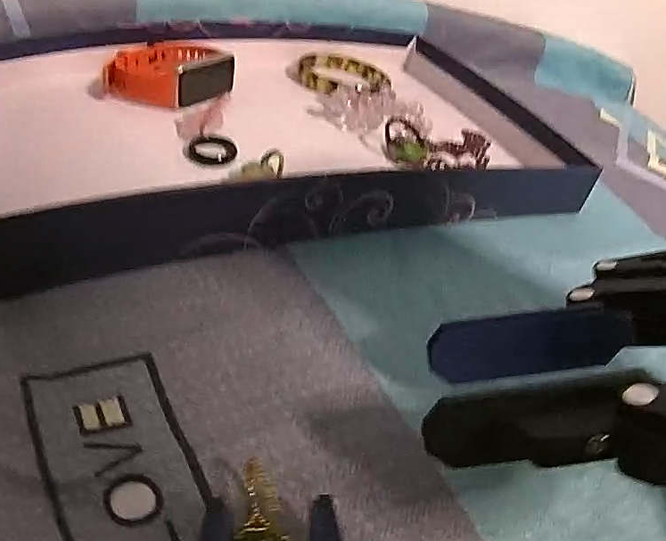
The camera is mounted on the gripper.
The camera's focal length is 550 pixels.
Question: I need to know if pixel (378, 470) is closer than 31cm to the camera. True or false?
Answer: true

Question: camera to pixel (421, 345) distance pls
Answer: approximately 18.3cm

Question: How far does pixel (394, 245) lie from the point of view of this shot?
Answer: approximately 22.2cm

